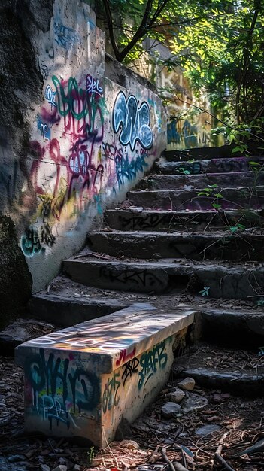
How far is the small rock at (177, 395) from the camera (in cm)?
301.6
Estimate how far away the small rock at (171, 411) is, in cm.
288.9
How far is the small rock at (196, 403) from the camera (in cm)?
299.2
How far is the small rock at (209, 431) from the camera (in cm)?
271.1
